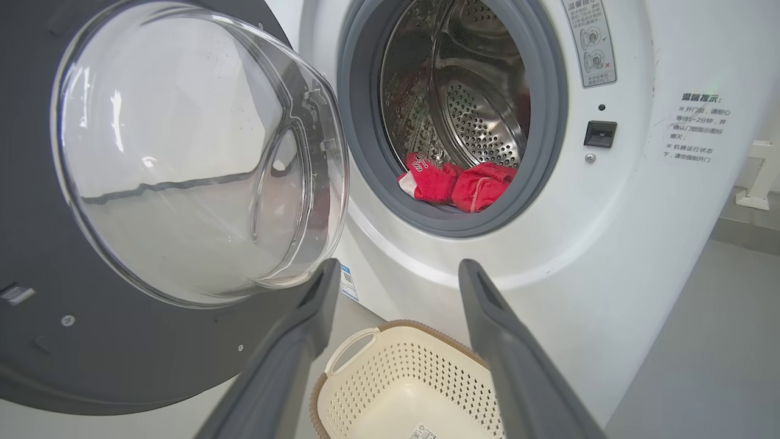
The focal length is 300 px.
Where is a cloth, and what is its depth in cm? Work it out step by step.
Position in the image: (426, 182)
Edges: (422, 200), (433, 164)
Span in the image = √((433 − 422)² + (200 − 164)²) = 38 px
Real span ≈ 6.3 cm
Distance = focal length × real span / span in the image = 300 × 6.3 / 38 = 49.7 cm
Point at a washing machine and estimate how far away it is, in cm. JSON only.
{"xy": [586, 92], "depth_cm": 24.5}
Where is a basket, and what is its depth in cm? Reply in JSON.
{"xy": [410, 391], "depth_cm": 53.0}
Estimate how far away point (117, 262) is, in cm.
20.3
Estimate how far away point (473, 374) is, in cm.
44.1
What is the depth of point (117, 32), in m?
0.19
